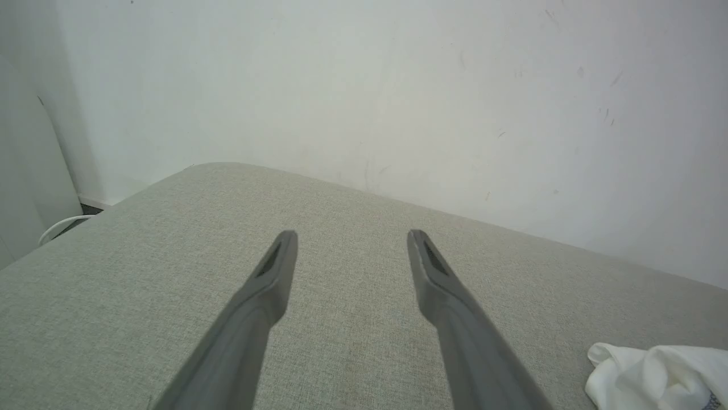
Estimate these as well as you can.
Operator: Checking: how far is the surface at (x=359, y=109) from my camera right now? Round it. Answer in a sentence.
Robot: The surface at (x=359, y=109) sits about 55 cm away.
Operator: Is it more than 37 cm from the camera to the garment @ (x=642, y=376)? (yes/no)
Robot: no
Operator: How much farther from the camera is the surface at (x=358, y=153) than the surface at (x=148, y=197)? Round it. Answer in a sentence.
Robot: Depth difference is 24 cm.
Operator: distance camera the surface at (x=667, y=238)
Round it. Tell me briefly.
Robot: 56 cm, roughly.
Operator: What's the depth to the surface at (x=644, y=302)? Round it. Tell me briefly.
Robot: Close to 33 cm.
Operator: Which sits further from the lens, the surface at (x=69, y=310) or the surface at (x=323, y=158)? Answer in a sentence.
Robot: The surface at (x=323, y=158) lies farther out.
